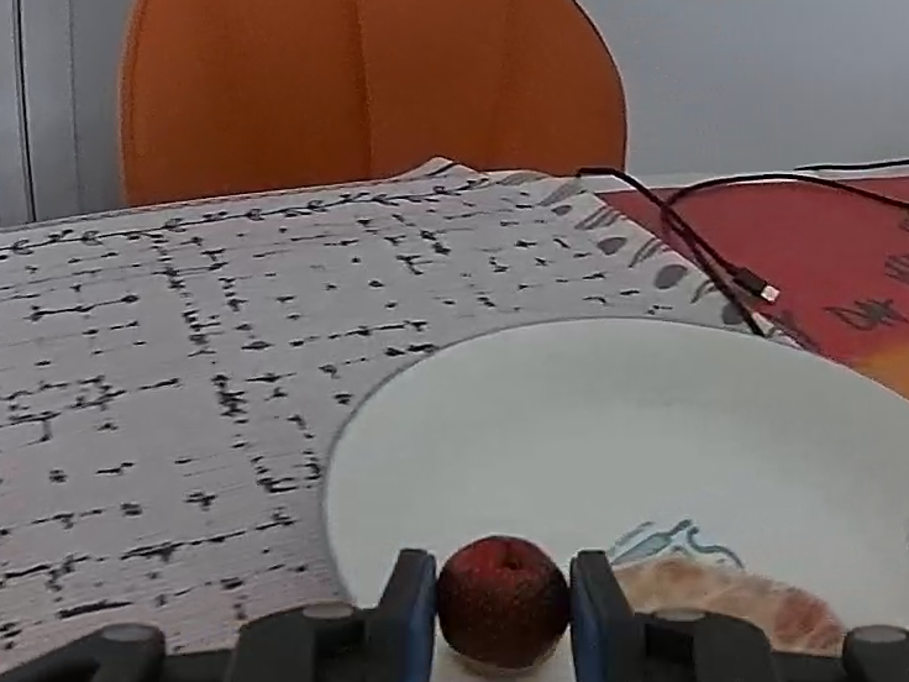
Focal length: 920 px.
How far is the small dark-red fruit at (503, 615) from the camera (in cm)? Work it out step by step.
Actual span ≈ 2.2 cm
Edge pixels: (503, 535), (503, 675)
Span in the image = 675 − 535 = 140 px
Distance = focal length × actual span ÷ span in the image = 920 × 2.2 ÷ 140 = 14.5 cm
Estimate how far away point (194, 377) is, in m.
0.331
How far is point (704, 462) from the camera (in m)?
0.307
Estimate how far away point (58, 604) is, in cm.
22.9
